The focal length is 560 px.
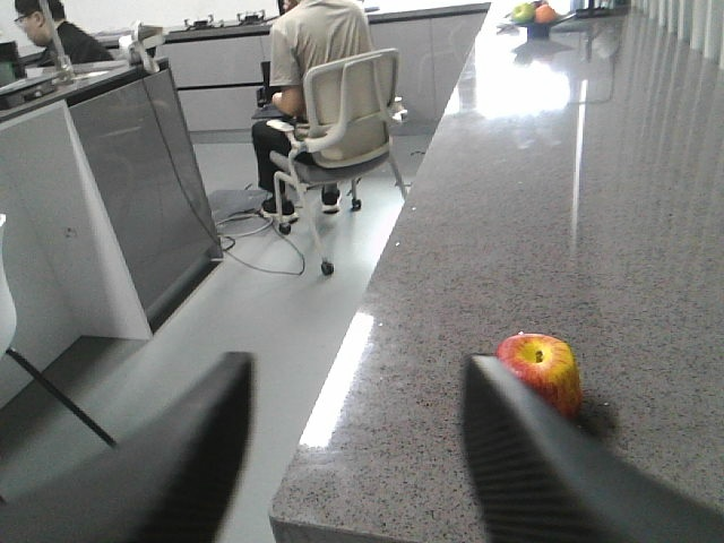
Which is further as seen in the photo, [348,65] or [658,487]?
[348,65]

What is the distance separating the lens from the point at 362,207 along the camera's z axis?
120.11 inches

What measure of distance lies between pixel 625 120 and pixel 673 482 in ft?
3.01

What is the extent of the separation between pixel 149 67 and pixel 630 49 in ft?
5.52

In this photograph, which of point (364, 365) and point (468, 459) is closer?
point (468, 459)

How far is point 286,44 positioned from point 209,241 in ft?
3.25

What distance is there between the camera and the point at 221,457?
99 millimetres

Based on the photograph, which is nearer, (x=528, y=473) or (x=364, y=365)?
(x=528, y=473)

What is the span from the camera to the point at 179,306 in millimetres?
2389

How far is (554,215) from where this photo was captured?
805 millimetres

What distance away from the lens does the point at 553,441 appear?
8.7 cm

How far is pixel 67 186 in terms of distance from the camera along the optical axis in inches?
74.75

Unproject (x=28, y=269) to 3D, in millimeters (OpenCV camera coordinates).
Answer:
(-1193, 60, 2031)

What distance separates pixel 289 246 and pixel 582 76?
1627 mm

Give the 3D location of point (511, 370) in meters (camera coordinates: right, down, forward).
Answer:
(0.118, 0.091, 0.433)

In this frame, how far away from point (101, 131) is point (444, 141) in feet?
4.25

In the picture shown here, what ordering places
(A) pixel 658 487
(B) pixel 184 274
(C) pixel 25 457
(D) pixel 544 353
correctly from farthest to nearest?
1. (B) pixel 184 274
2. (C) pixel 25 457
3. (D) pixel 544 353
4. (A) pixel 658 487

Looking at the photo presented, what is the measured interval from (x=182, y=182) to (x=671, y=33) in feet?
6.27

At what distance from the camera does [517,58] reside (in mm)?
1859

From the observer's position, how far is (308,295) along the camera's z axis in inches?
91.50

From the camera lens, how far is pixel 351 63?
2.06 metres

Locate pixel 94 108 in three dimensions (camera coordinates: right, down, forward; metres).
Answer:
(-0.883, -0.484, 1.873)

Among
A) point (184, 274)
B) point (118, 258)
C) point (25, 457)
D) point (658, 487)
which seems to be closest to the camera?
point (658, 487)
